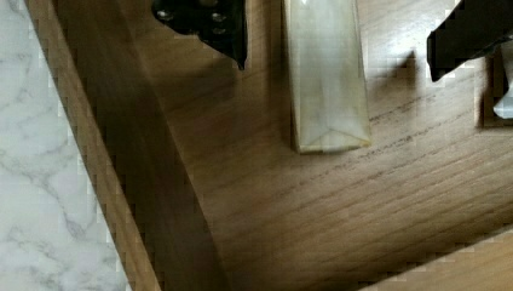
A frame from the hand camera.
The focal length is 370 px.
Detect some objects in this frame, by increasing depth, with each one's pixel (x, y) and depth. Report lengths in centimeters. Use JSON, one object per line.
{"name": "translucent rectangular package", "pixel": [324, 53], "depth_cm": 16.4}
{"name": "wooden drawer", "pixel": [197, 177], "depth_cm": 19.8}

